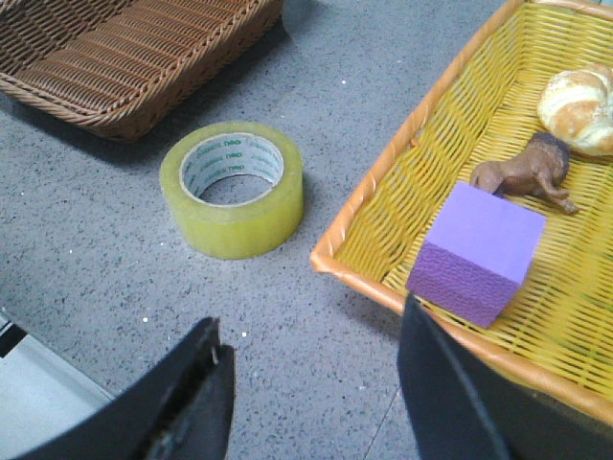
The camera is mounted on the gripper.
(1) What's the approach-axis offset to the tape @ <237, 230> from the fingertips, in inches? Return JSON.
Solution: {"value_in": 8.8}
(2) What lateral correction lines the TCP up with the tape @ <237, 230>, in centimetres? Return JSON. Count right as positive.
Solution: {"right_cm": -5.3}
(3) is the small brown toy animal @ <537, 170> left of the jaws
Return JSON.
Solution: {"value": false}
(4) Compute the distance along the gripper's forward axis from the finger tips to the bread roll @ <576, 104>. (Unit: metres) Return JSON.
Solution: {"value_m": 0.310}
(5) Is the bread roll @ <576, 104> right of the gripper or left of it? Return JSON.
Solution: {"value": "right"}
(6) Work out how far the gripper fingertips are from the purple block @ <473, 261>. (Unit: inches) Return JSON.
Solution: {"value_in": 7.5}
